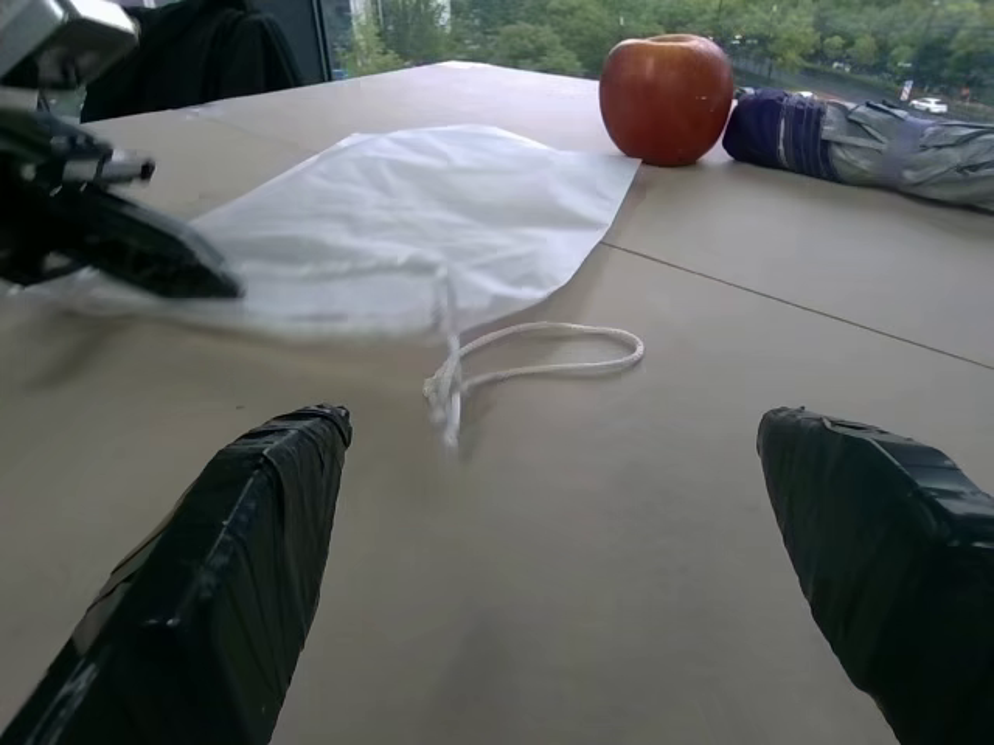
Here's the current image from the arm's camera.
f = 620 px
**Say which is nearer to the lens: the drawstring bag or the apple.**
The drawstring bag is nearer.

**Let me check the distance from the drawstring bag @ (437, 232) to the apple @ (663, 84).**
About 189 millimetres, straight-line.

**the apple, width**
I'd say 86 millimetres.

